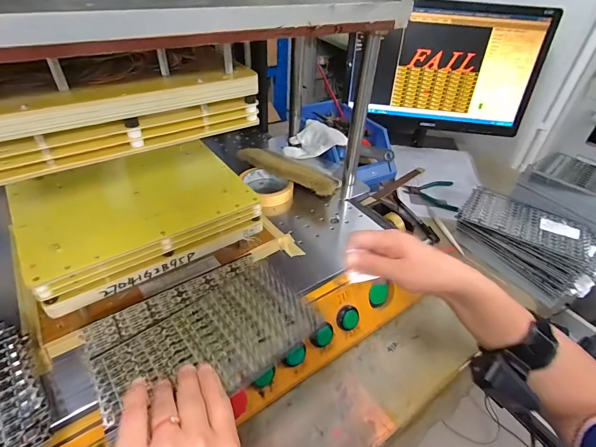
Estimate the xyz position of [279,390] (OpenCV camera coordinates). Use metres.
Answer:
(-0.022, 0.197, 0.399)

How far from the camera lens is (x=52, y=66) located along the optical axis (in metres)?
0.259

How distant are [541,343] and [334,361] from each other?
234 millimetres

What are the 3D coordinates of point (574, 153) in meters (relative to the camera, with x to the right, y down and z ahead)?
(0.894, -0.225, 1.059)

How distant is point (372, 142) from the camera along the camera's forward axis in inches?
29.83

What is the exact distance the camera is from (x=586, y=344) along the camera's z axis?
606mm

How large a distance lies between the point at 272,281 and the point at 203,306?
7.8cm

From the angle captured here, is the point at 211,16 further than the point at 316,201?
No

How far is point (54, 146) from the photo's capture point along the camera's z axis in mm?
268

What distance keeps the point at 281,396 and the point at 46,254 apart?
29.3cm

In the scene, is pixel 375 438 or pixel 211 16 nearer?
pixel 211 16

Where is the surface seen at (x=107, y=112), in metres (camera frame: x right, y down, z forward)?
(-0.152, -0.089, 0.277)

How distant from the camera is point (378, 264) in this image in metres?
0.343

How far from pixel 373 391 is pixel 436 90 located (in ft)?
2.259

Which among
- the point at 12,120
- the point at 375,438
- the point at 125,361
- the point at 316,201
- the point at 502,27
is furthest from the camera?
the point at 502,27

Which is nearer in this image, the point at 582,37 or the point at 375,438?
the point at 375,438

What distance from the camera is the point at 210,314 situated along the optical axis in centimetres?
35.3

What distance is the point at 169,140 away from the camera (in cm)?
32.0

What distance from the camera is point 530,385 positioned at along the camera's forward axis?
0.349m

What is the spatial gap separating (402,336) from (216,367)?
0.283 m

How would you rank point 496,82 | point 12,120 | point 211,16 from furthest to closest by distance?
point 496,82
point 211,16
point 12,120

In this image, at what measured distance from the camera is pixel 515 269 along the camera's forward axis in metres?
0.552

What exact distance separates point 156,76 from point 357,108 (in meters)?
0.324
